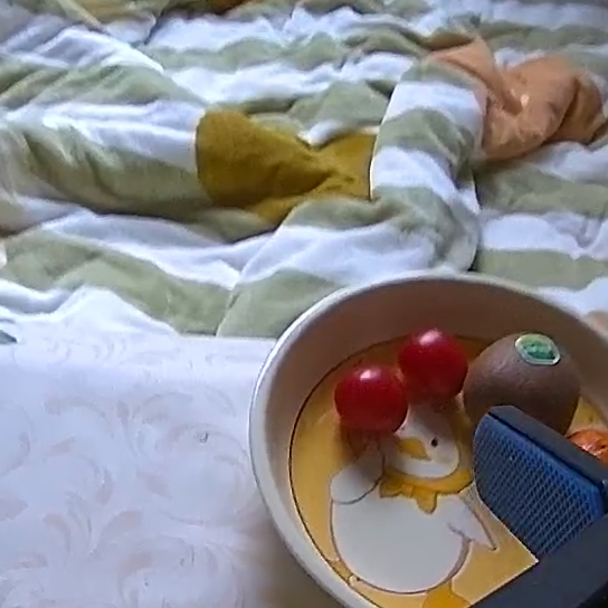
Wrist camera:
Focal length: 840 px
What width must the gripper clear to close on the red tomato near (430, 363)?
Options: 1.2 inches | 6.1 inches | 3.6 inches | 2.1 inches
1.2 inches
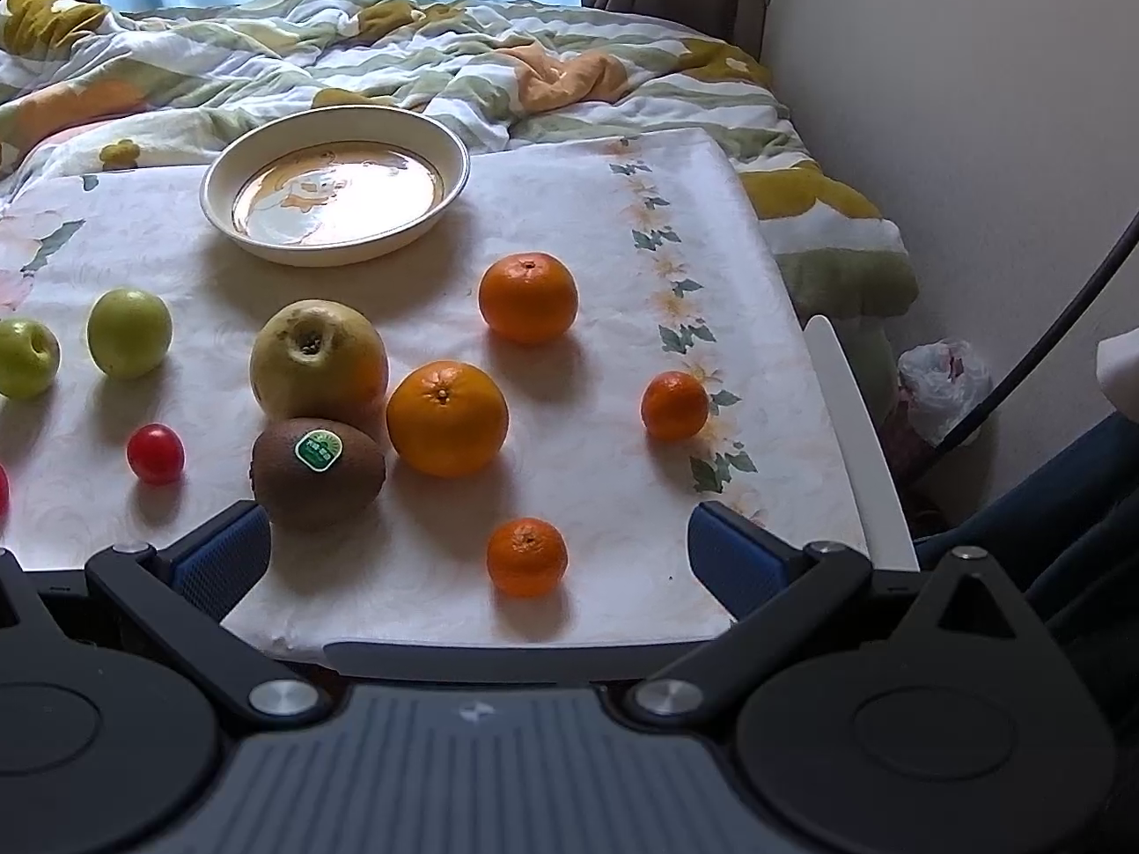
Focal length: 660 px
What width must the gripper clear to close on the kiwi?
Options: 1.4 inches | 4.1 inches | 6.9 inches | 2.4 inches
2.4 inches
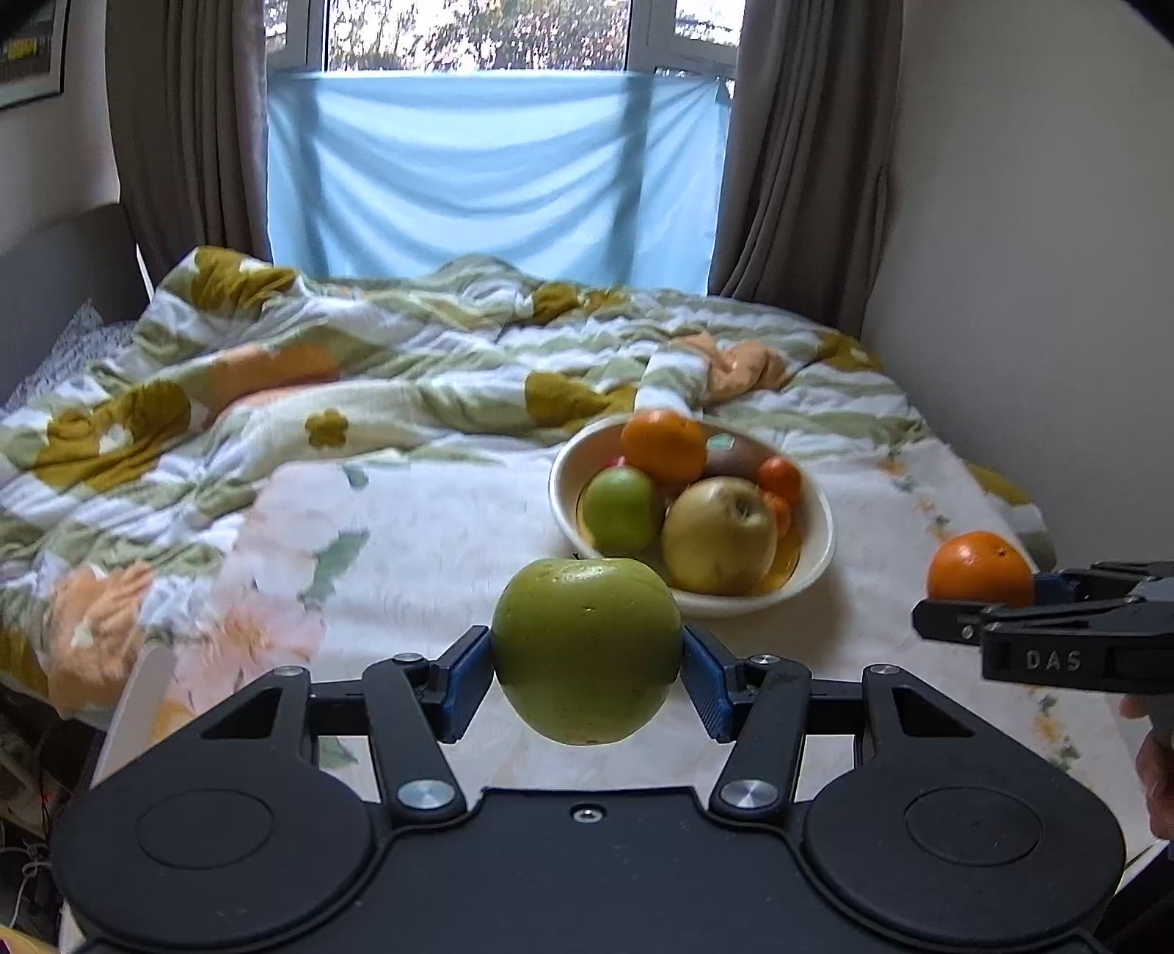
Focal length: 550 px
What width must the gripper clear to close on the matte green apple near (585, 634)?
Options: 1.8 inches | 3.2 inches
1.8 inches
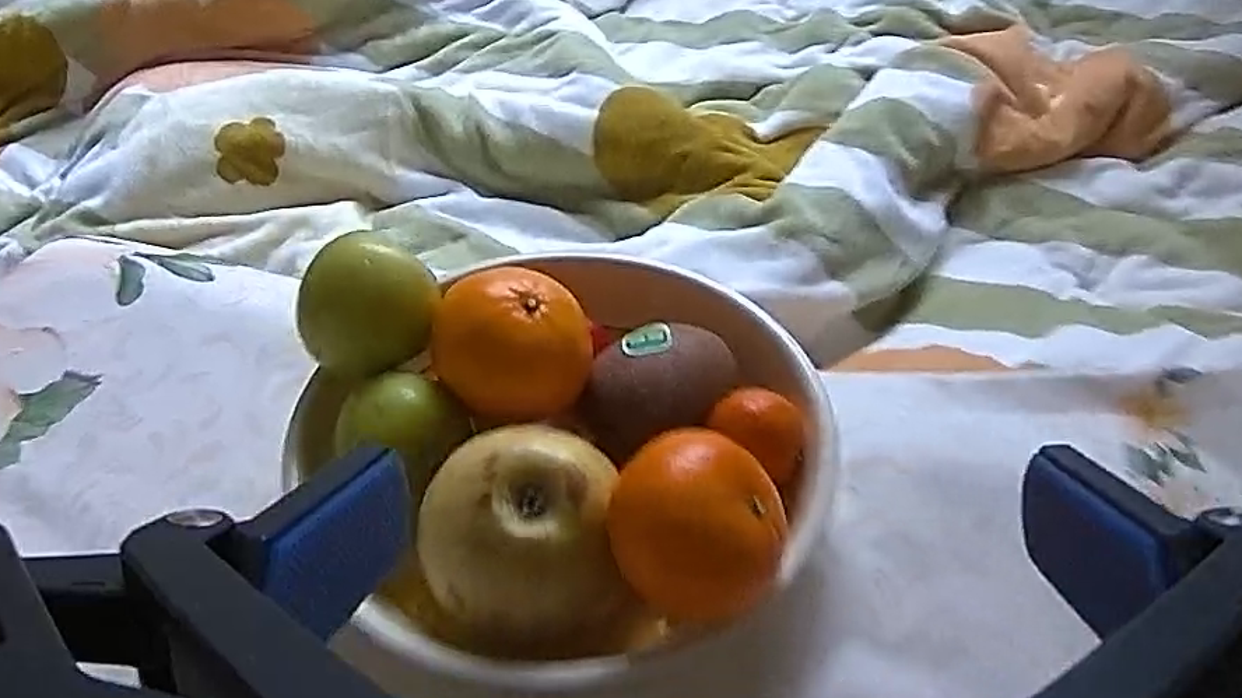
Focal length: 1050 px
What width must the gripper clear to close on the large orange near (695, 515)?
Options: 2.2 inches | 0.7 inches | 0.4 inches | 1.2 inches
2.2 inches
